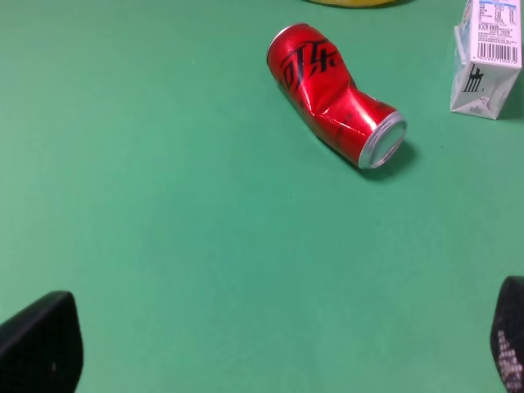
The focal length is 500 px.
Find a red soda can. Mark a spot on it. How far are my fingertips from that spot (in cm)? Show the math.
Where the fingertips would meet: pixel (280, 320), depth: about 12.4 cm
Red soda can: pixel (364, 128), depth: about 38.0 cm
Ahead = object depth - fingertip depth = 38.0 - 12.4 = 25.6 cm
Right of the fingertips: about 7.2 cm
Down from the fingertips: about -8.4 cm
Distance = sqrt(ahead^2 + right^2 + down^2) = sqrt(25.6^2 + 7.2^2 + (-8.4)^2) = 27.9 cm
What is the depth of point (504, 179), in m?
0.416
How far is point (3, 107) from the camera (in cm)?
45.7
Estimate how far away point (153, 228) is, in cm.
39.0
